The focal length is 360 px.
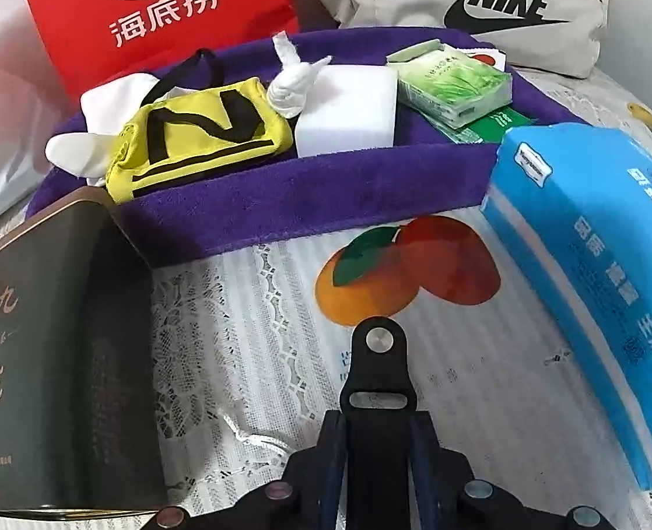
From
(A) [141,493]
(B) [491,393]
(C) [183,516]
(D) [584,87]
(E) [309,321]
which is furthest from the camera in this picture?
(D) [584,87]

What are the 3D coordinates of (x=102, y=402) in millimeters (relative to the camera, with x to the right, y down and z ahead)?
(-73, 39, 92)

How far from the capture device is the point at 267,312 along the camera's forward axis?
0.149m

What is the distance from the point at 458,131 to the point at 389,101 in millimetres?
50

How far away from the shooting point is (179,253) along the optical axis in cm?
16.6

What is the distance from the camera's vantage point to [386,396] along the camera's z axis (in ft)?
0.400

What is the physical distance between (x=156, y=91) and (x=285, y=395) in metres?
0.195

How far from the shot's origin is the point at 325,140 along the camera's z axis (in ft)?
0.575

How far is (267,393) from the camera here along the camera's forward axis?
129 mm

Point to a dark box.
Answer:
(49, 357)

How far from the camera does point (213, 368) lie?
13.7cm

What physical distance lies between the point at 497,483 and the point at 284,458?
7.8cm

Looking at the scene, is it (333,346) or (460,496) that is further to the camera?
(333,346)

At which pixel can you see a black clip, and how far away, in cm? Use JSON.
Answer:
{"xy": [379, 392], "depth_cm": 12.2}

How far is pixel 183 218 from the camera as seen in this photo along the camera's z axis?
0.153 meters

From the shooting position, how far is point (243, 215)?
15.8 centimetres

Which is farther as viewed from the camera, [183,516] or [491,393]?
[491,393]

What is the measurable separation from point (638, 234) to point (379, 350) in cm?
10.7

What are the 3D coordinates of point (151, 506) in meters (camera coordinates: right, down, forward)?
(-0.064, 0.077, 0.091)
